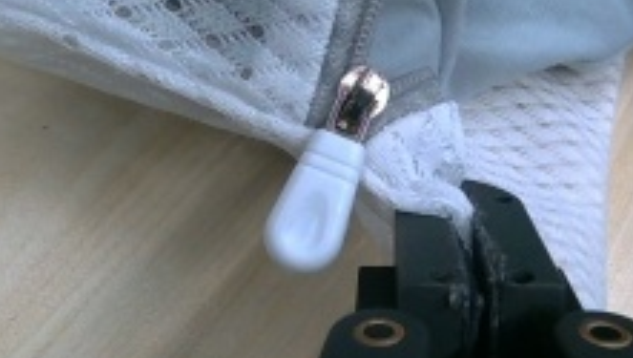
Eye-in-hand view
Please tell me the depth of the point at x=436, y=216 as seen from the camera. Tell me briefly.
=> Approximately 0.09 m.
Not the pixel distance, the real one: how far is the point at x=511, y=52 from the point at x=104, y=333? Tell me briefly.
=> 0.10 m or so.
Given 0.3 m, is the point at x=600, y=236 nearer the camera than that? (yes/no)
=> Yes.
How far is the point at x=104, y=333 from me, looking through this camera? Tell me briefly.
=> 0.12 m.
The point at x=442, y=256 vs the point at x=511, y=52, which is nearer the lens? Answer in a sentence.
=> That would be the point at x=442, y=256.
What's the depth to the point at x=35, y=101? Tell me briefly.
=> About 0.14 m.
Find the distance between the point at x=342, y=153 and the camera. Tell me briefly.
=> About 0.07 m.
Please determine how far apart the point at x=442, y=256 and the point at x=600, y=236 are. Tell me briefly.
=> 0.08 m or so.
